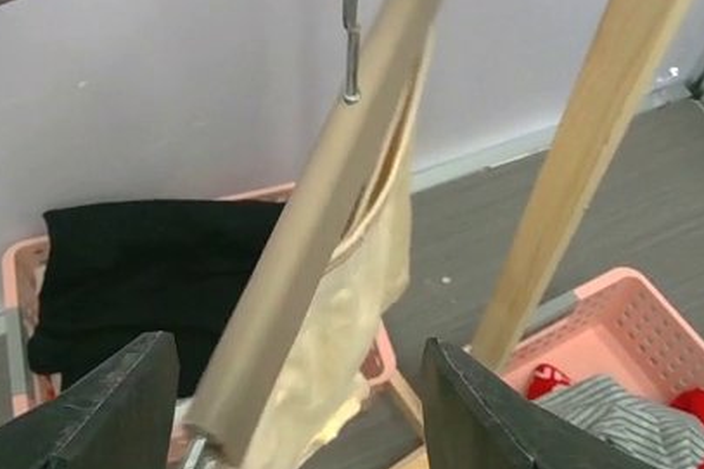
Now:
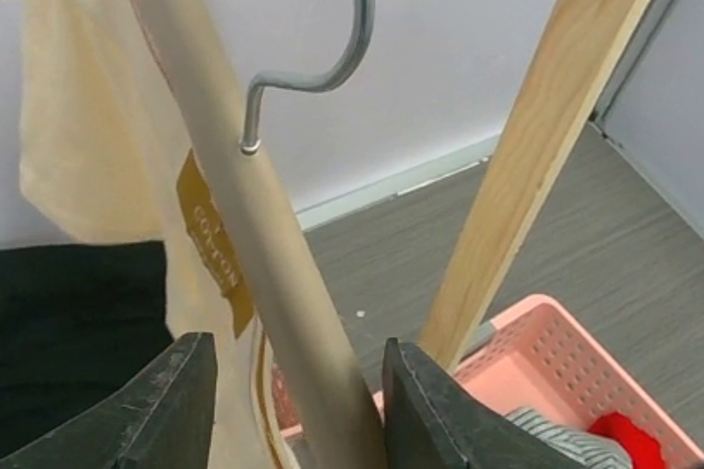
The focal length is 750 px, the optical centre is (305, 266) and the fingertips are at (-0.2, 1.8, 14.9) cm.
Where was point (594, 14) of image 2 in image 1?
out of view
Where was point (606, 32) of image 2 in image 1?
out of view
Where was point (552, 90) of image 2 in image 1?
[618, 50]
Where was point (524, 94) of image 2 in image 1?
[592, 54]
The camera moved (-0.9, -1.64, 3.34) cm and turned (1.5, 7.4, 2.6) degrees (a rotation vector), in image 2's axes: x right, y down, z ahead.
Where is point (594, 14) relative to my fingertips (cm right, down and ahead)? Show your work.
Same point in image 1: out of view, so can't triangulate
Depth by eye ≈ 22.9 cm
Right of the camera = (x - centre x) · depth / focal length = (594 - 305) · 22.9 / 750 = 8.8 cm
Down from the camera = (y - centre y) · depth / focal length = (14 - 266) · 22.9 / 750 = -7.7 cm
Offset = (right, down, depth) - fingertips = (8.8, -7.7, 22.9) - (-0.2, 1.8, 14.9) = (9.0, -9.5, 8.0) cm
Is that point where the fingertips would close? no
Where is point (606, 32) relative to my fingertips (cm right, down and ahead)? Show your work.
Same point in image 1: out of view, so can't triangulate
Depth by eye ≈ 22.8 cm
Right of the camera = (x - centre x) · depth / focal length = (606 - 305) · 22.8 / 750 = 9.2 cm
Down from the camera = (y - centre y) · depth / focal length = (32 - 266) · 22.8 / 750 = -7.1 cm
Offset = (right, down, depth) - fingertips = (9.2, -7.1, 22.8) - (-0.2, 1.8, 14.9) = (9.4, -8.9, 7.9) cm
Is that point where the fingertips would close? no
